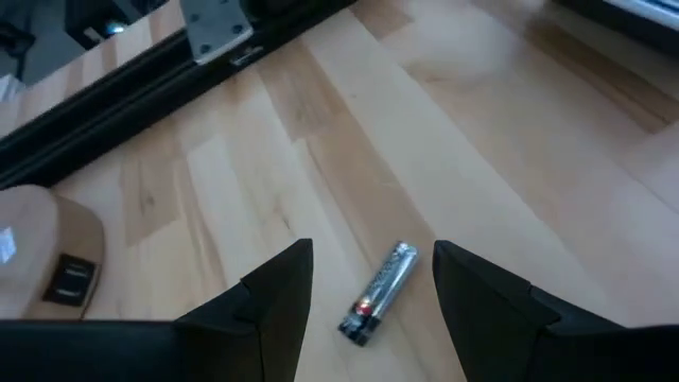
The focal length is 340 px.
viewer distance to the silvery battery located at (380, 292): 15.5 cm
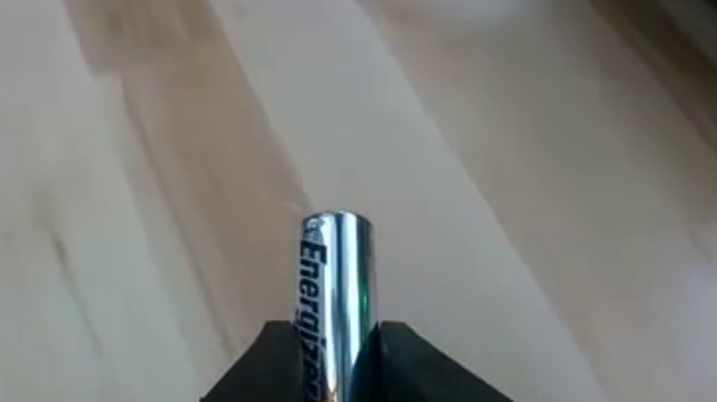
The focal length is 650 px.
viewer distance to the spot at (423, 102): 19.9 cm
